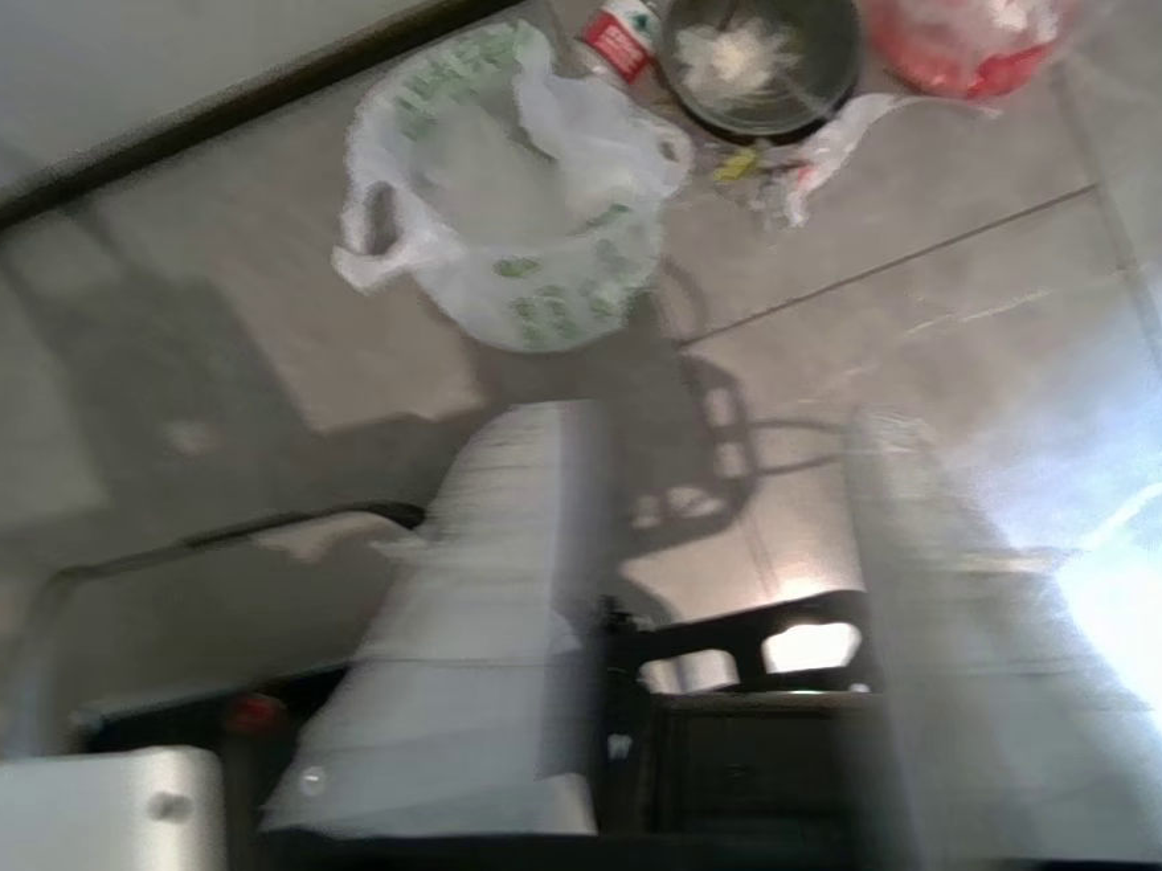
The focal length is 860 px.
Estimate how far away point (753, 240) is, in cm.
79.8
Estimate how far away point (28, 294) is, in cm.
86.0
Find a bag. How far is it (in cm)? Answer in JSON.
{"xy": [531, 275], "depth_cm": 65.7}
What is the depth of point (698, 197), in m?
0.80
